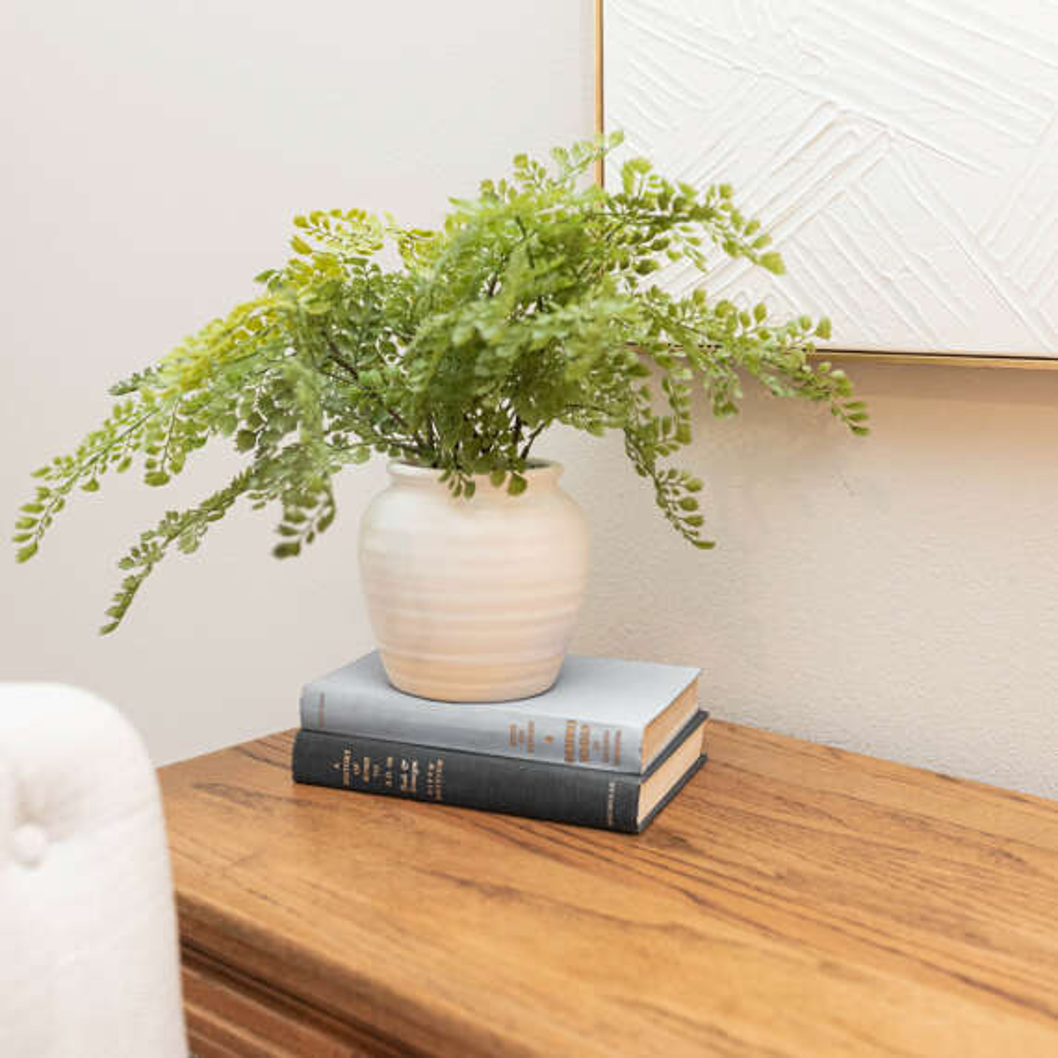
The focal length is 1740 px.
<question>From the camera, how far is the vase rim located at (433, 472) in cm?</question>
<answer>101.0 centimeters</answer>
<question>Along the viewing direction, how far away is the green fern plant located at (453, 351) in cm?</question>
<answer>98.1 centimeters</answer>
<question>How much is the distance from the vase rim located at (433, 472) to the white ceramic vase located at (474, 583) in cm?</question>
<answer>6.9 centimeters</answer>
<question>What depth would a depth sensor at the camera report for the white ceramic vase located at (474, 583) in cm?</question>
<answer>99.9 centimeters</answer>
